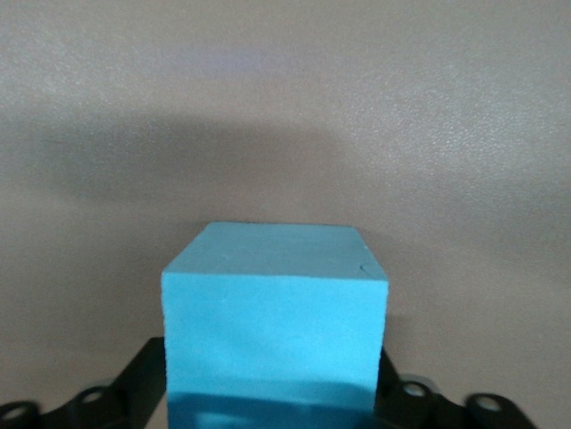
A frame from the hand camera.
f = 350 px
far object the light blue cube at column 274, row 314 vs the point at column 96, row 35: The point at column 96, row 35.
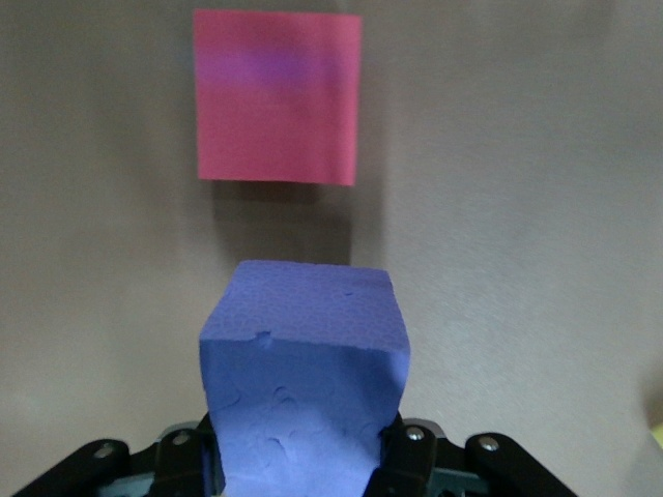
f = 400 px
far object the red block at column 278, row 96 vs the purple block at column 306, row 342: The red block.
